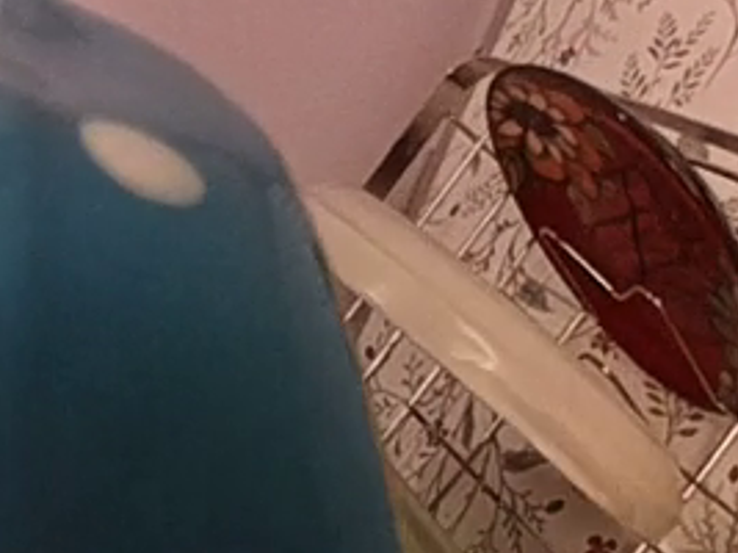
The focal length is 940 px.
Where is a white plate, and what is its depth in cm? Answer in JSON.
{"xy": [457, 319], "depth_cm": 25.4}
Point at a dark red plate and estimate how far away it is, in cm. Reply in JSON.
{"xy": [631, 228], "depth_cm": 32.9}
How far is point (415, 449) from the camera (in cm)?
50.7
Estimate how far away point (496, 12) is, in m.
0.659
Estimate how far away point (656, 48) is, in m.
0.490
